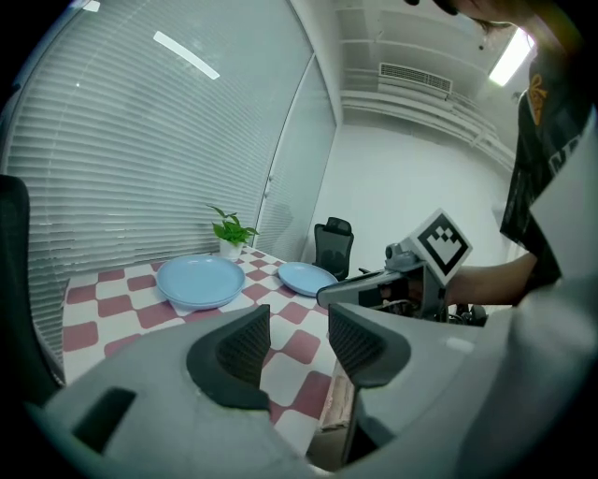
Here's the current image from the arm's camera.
The spot at pixel (248, 337) — depth? Report lengths in millimetres. Format: JSON
=> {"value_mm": 63}
Camera-wise, the larger plate at (200, 278) or the spot at pixel (273, 147), which is closer? Format: JSON
=> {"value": "larger plate at (200, 278)"}
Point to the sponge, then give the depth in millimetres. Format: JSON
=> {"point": null, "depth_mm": null}
